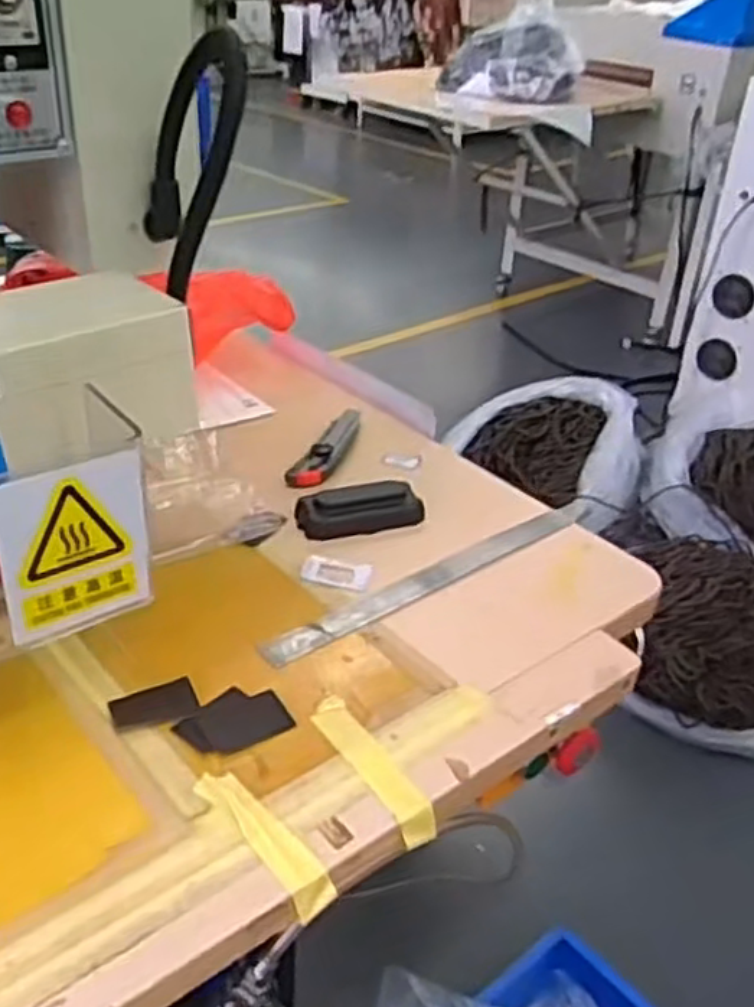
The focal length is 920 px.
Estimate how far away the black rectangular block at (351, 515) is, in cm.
80.4
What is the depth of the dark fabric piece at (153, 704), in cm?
60.3
